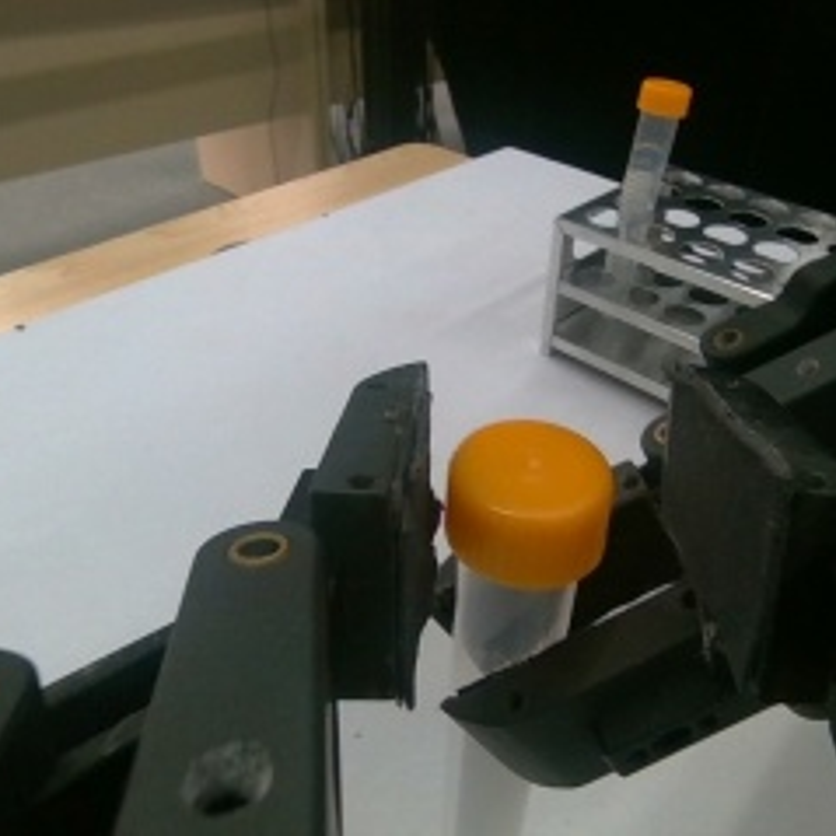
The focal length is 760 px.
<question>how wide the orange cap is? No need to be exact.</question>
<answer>The orange cap: about 0.02 m.</answer>
